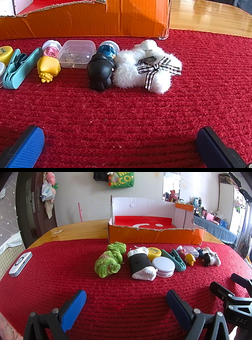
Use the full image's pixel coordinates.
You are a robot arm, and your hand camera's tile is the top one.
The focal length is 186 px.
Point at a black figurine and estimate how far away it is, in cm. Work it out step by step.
Pixel: (102, 71)
Opposite edges: (89, 62), (115, 68)
Apparent size = sqrt((115 - 89)**2 + (68 - 62)**2) = 27 px
True size ~ 2.1 cm
Depth = focal length * true size / apparent size = 186 * 2.1 / 27 = 14.5 cm
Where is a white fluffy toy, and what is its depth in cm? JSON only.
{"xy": [147, 70], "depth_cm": 14.4}
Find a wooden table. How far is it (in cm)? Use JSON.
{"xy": [209, 10], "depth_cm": 38.2}
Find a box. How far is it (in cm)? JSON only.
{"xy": [73, 18], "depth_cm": 19.8}
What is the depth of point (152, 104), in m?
0.14
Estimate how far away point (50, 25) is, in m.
0.20
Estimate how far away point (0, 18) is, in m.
0.19
